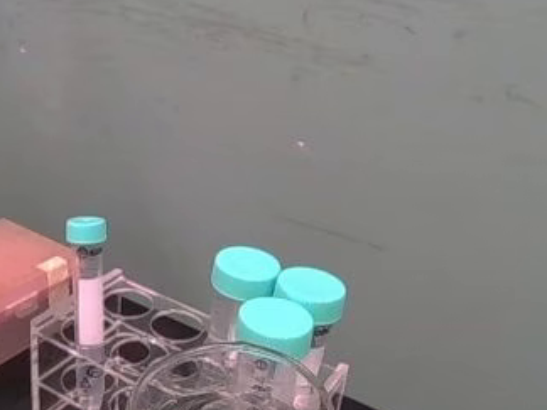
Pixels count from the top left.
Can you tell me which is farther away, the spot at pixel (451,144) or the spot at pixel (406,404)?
It would be the spot at pixel (406,404).
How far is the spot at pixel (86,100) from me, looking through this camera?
82.5 centimeters, roughly.
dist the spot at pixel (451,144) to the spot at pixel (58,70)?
Around 49.0 centimeters, point to point.
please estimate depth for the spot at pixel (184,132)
Roughly 77.4 centimeters from the viewpoint.
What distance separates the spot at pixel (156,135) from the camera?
Roughly 79.5 centimeters.
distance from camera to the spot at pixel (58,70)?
Roughly 83.0 centimeters from the viewpoint.
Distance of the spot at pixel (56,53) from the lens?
The camera is 82.1 centimeters from the spot at pixel (56,53).
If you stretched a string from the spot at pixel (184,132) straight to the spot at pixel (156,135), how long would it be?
I'd say 4.3 centimeters.
